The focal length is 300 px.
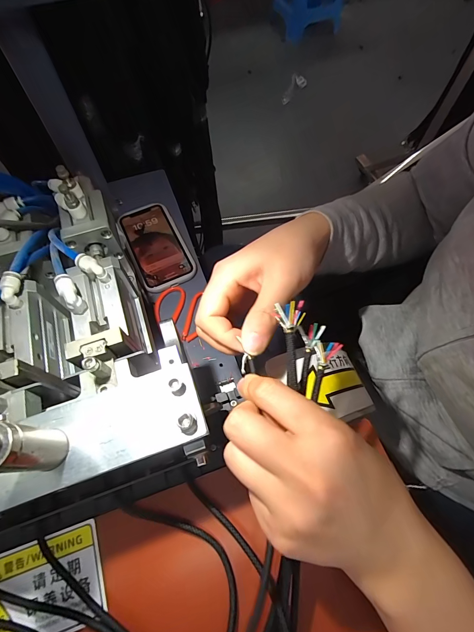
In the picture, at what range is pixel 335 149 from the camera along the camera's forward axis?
1315 mm

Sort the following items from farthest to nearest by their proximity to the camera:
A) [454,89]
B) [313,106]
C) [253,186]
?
[313,106], [253,186], [454,89]

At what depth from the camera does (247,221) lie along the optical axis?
3.173 ft

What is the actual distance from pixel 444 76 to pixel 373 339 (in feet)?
7.29

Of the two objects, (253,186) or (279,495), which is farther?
(253,186)

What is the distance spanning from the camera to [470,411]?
201mm

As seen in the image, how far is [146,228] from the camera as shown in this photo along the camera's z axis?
468mm

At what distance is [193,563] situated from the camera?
0.20m

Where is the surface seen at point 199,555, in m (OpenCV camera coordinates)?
(-0.025, 0.157, 0.199)

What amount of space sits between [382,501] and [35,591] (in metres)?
0.22

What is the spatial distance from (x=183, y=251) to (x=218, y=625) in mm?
395

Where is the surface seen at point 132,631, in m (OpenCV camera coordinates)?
(-0.063, 0.190, 0.180)

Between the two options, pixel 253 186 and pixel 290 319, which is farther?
pixel 253 186

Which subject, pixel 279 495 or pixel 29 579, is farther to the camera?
pixel 29 579

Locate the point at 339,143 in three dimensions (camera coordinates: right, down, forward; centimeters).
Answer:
(43.3, -73.4, 131.1)

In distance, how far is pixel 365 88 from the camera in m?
1.73

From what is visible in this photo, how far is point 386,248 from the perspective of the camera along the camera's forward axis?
11.66 inches

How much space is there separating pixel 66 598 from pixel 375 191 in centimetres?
40.5

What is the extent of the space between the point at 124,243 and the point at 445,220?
38.5cm

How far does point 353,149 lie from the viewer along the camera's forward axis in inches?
52.65

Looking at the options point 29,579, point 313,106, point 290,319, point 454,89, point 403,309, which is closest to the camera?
point 290,319

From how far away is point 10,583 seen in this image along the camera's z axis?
0.19 m

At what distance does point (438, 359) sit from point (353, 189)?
55.11 inches
